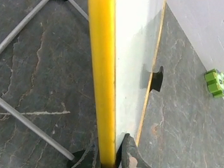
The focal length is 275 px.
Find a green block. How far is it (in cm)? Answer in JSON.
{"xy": [217, 81], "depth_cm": 52.0}
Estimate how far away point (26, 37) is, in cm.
23.8
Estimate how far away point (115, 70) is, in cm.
7.2
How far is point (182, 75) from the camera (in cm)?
45.9
